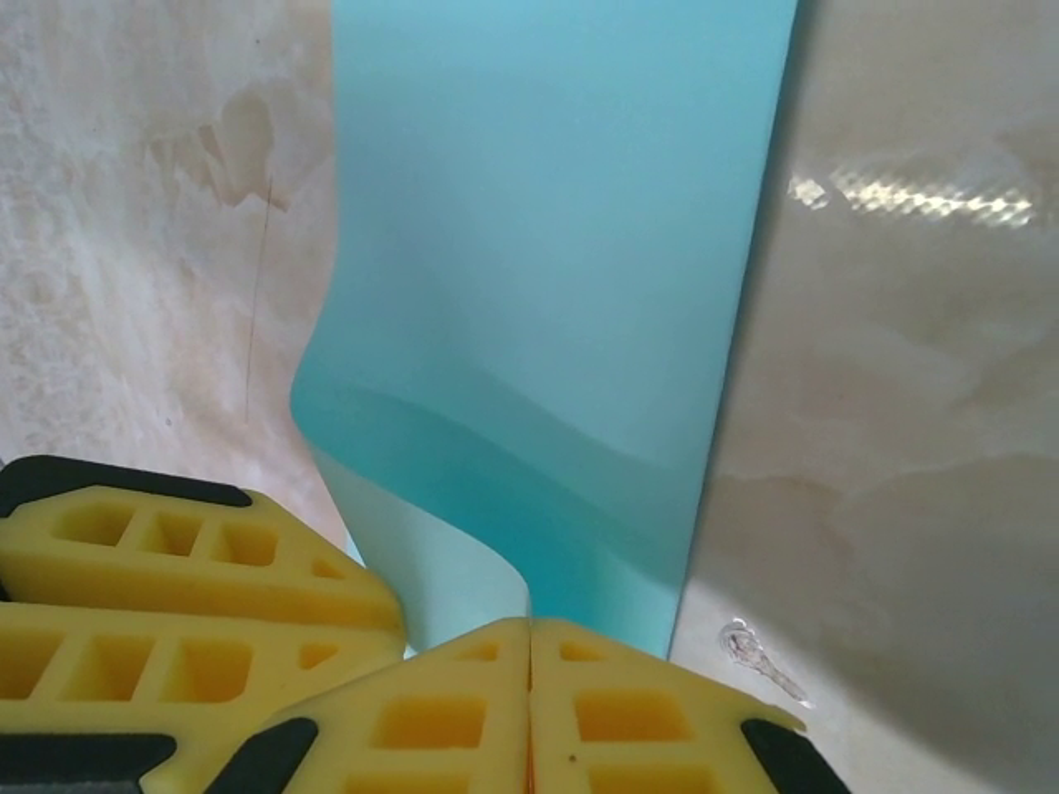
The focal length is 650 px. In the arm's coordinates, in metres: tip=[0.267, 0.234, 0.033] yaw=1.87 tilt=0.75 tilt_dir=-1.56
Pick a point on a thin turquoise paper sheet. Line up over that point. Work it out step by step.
Thin turquoise paper sheet: pixel (508, 381)
Where the gripper would land: (625, 586)
Gap right in the picture ≈ -0.026 m
Gap up in the picture ≈ 0.032 m
Picture right, in the arm's axes = (cos(yaw), sin(yaw)) = (cos(1.87), sin(1.87)) = (-0.295, 0.956)
Picture up, in the arm's axes = (-sin(yaw), cos(yaw)) = (-0.956, -0.295)
Move = gap right × picture right + gap up × picture up = -0.026 × (-0.295, 0.956) + 0.032 × (-0.956, -0.295) = (-0.023, -0.034) m
New position = tip + move = (0.267, 0.234) + (-0.023, -0.034) = (0.244, 0.200) m
Length of the move = √((-0.023)² + (-0.034)²) = 0.041 m
Lined up before moving (within 0.02 m)? 0.041 ≥ 0.02, so no
